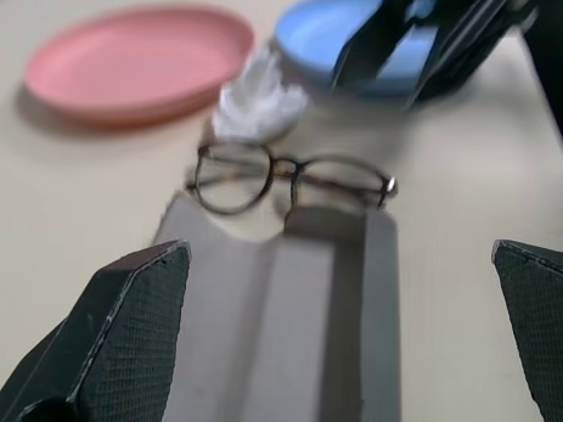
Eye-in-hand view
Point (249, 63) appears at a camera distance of 34.0 cm.
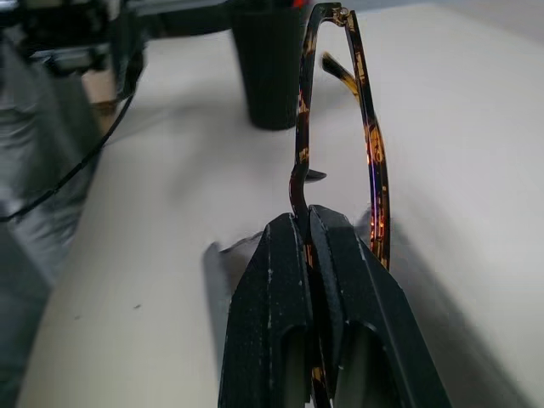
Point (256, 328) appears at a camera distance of 5.9 cm.
